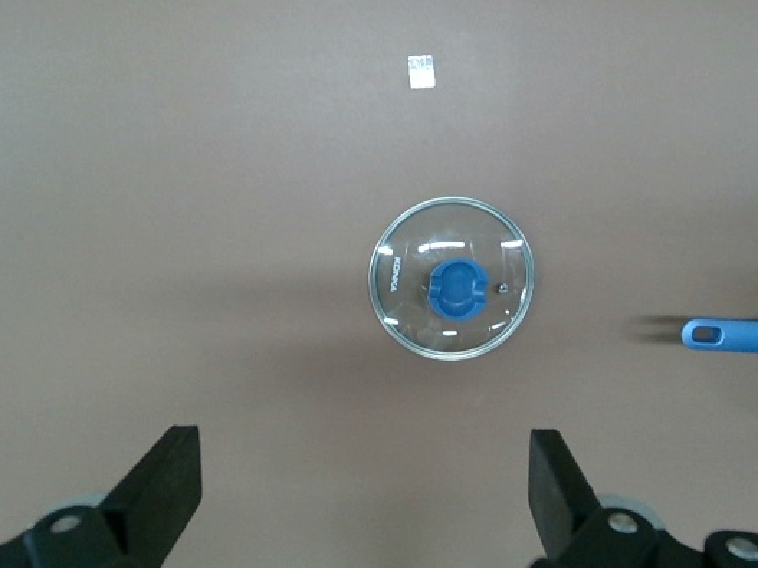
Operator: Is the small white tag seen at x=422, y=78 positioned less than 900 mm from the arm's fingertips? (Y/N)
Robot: Y
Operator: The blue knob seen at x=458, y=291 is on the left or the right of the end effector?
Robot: To line up with the blue knob seen at x=458, y=291, the gripper must shift right.
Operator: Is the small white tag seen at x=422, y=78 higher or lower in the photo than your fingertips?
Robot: The small white tag seen at x=422, y=78 is higher in the photo.
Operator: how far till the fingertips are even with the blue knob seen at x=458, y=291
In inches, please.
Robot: Ignoring sideways offset, the blue knob seen at x=458, y=291 is ahead of the fingertips along the tool axis by 14.8 in.
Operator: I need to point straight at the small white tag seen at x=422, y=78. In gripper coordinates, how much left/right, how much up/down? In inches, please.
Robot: Aligning the claw with the small white tag seen at x=422, y=78 in the gripper frame takes 1.1 in right and 7.0 in up.
